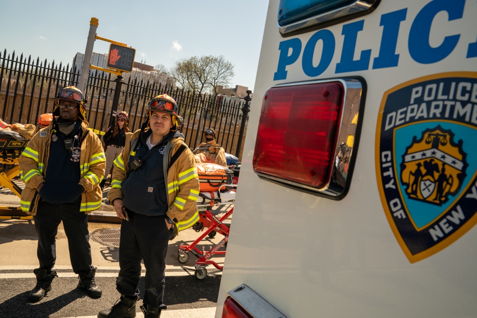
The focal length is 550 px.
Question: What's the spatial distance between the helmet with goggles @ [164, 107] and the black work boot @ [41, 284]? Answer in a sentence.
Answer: The helmet with goggles @ [164, 107] and the black work boot @ [41, 284] sit about 183 centimetres from each other.

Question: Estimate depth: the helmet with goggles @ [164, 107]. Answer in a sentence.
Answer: The image puts the helmet with goggles @ [164, 107] at a depth of 432 centimetres.

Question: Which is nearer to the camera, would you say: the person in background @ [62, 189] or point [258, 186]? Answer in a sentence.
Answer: Checking the person in background @ [62, 189] against point [258, 186], the one with less depth is point [258, 186].

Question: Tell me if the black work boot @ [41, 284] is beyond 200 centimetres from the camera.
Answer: Yep

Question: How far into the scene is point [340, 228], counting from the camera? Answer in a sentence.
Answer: The camera is separated from point [340, 228] by 236 centimetres.

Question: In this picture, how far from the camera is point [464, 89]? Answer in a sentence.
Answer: Point [464, 89] has a depth from the camera of 214 centimetres.

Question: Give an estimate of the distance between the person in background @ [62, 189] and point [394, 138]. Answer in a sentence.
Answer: In the real scene, the person in background @ [62, 189] and point [394, 138] are separated by 308 centimetres, point to point.

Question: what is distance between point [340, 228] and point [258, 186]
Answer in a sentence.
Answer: A straight line from point [340, 228] to point [258, 186] would be 48 centimetres long.

